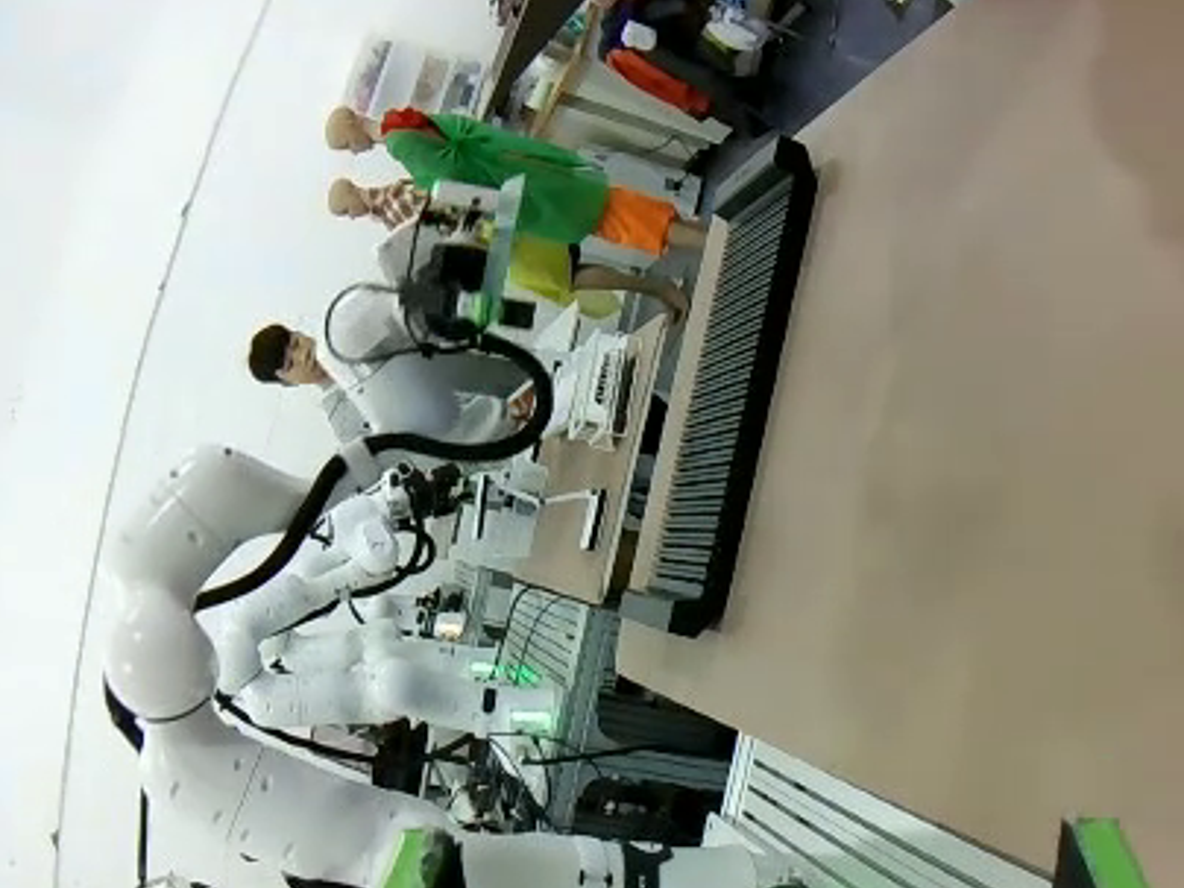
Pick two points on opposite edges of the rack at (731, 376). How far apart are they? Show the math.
Physical size ≈ 47.7 cm
Opposite edges: (668, 629), (783, 142)
Apparent size = √((783 − 668)² + (629 − 142)²) = 500 px
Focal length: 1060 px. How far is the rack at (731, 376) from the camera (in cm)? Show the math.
Distance = focal length × physical size / apparent size = 1060 × 47.7 / 500 = 101.1 cm
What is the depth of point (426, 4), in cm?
491.6
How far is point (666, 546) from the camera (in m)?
1.071
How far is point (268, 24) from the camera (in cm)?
464.0
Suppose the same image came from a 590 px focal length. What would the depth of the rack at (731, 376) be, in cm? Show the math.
Distance = focal length × physical size / apparent size = 590 × 47.7 / 500 = 56.3 cm
